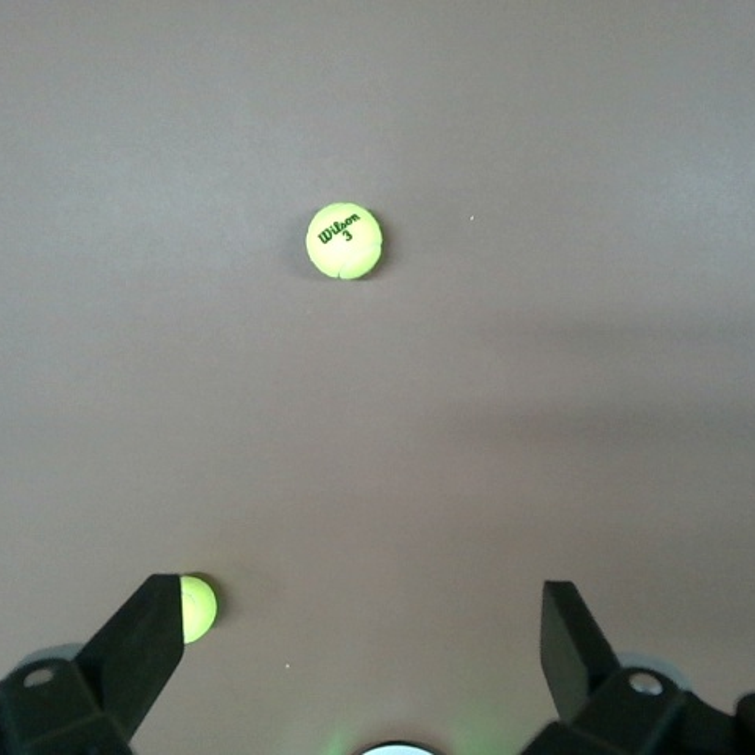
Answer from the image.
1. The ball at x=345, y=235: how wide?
6.6 cm.
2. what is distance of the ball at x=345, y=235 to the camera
53.3 cm.
